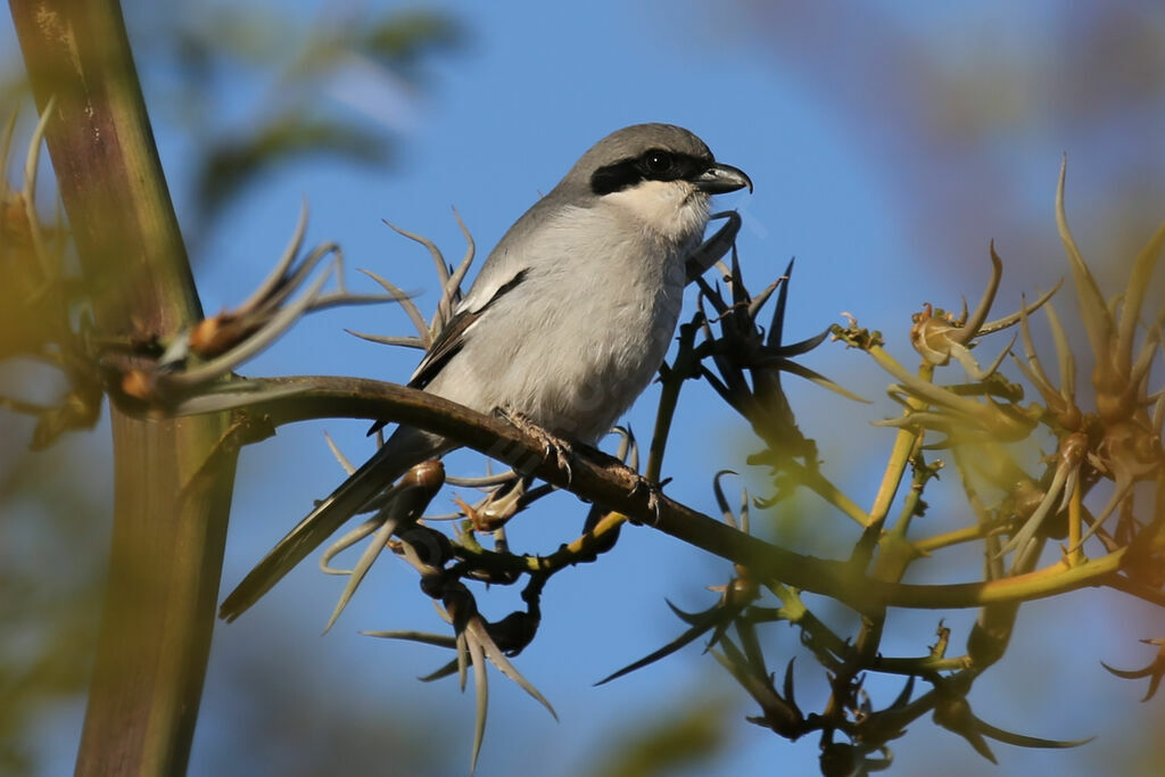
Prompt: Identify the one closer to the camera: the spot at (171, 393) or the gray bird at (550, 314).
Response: The spot at (171, 393)

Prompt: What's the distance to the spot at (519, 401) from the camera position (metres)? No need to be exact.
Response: 0.59m

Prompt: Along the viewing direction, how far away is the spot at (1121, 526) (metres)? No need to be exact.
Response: 0.36m

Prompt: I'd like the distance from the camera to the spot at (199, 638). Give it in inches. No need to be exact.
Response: 13in

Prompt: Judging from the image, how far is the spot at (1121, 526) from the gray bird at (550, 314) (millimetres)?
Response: 264mm

